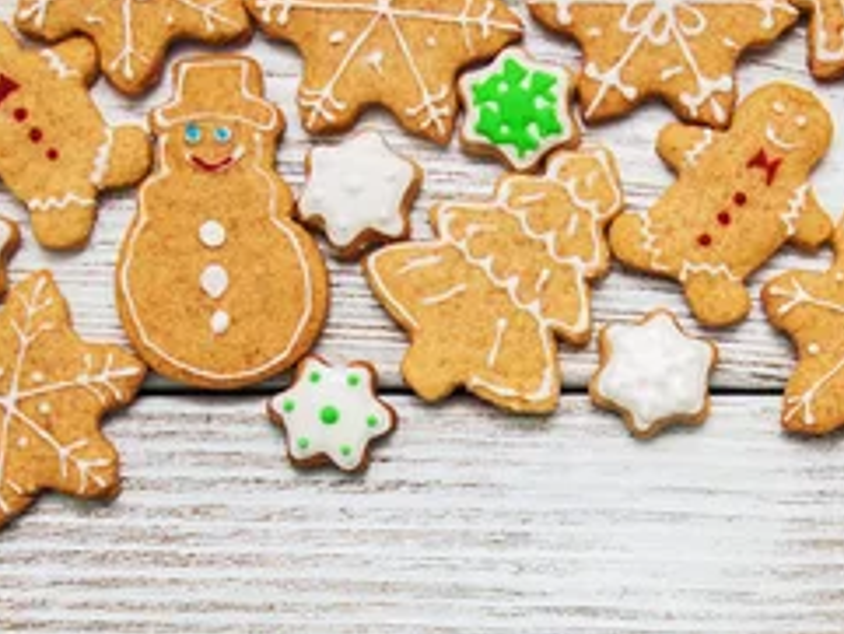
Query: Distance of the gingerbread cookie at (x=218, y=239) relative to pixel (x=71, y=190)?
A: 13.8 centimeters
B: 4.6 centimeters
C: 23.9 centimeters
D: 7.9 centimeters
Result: B
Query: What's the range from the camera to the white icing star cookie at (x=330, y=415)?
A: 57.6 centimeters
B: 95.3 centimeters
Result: A
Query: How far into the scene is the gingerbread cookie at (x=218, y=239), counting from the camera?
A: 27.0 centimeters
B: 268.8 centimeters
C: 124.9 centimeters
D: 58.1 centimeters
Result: D
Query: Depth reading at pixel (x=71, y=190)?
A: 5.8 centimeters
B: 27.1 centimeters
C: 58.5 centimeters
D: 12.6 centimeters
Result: C
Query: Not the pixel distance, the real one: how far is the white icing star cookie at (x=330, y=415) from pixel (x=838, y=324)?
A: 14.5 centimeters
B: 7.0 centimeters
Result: A
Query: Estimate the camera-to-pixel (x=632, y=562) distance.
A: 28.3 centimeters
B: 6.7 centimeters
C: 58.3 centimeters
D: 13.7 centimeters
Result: C
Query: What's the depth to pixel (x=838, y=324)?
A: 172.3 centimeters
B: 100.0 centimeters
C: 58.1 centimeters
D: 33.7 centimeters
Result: C
